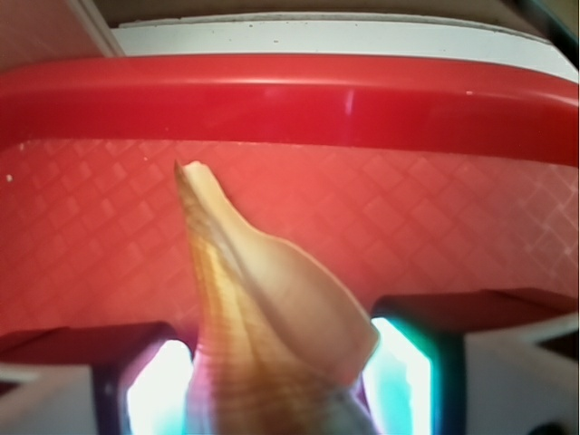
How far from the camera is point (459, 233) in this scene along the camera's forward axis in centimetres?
7.6

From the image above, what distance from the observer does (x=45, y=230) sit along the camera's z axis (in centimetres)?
8.5

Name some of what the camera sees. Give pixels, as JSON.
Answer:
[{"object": "shell", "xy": [271, 317]}]

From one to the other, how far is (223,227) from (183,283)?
0.059ft

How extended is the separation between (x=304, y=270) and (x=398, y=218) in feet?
0.098

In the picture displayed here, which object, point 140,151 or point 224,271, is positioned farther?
point 140,151

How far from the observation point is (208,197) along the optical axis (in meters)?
0.080

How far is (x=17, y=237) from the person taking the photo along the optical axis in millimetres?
85

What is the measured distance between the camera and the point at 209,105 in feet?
0.259

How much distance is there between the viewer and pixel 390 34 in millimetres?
105

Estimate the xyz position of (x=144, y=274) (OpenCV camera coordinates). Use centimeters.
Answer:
(-3.5, 1.4, 7.9)

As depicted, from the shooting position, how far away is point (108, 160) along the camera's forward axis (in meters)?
0.090

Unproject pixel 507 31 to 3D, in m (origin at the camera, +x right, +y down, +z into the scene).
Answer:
(0.090, -0.074, 0.104)

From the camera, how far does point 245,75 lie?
7.3cm

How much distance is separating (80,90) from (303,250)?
76mm

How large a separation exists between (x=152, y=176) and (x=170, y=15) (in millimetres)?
73
